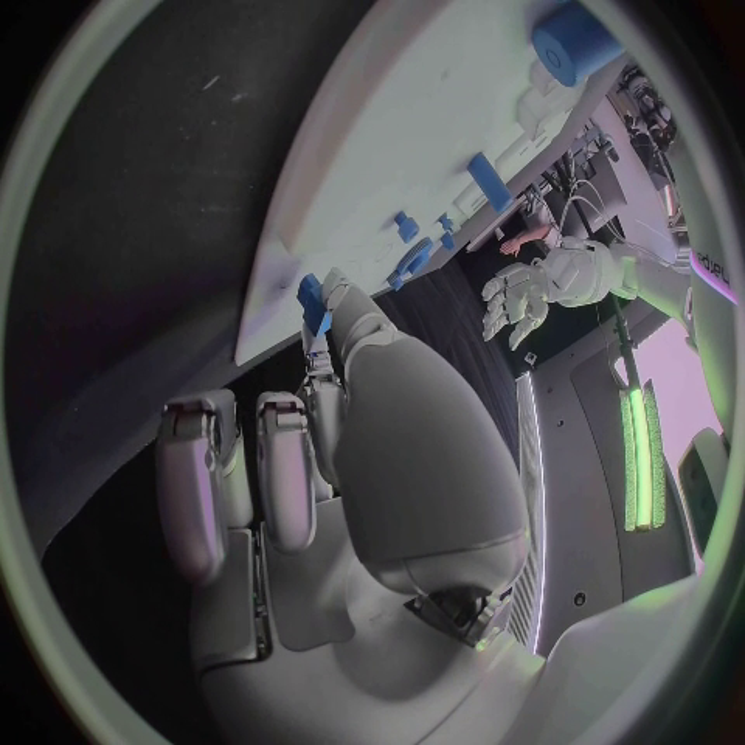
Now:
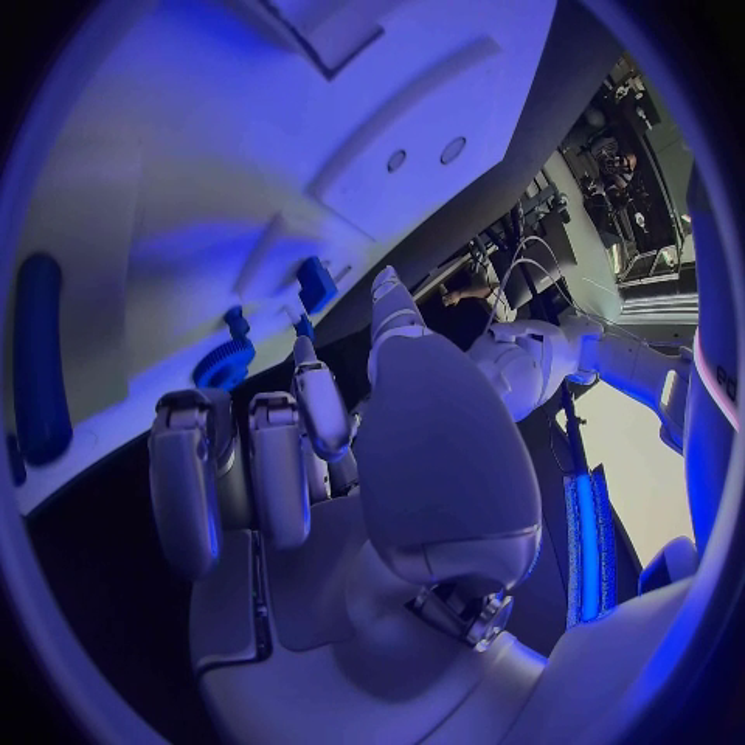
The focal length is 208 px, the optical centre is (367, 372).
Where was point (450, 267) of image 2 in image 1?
[506, 211]
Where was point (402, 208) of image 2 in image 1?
[508, 173]
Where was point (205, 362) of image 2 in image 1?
[408, 254]
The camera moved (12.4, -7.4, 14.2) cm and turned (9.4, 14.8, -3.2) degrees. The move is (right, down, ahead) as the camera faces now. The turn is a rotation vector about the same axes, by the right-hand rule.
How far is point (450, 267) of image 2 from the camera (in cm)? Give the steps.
Match in image 1: (506, 211)
Lens distortion: too large to triangulate
Depth by eye: about 137.6 cm
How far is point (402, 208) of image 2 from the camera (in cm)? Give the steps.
Match in image 1: (508, 173)
Lens distortion: too large to triangulate
Depth by eye: about 14.6 cm
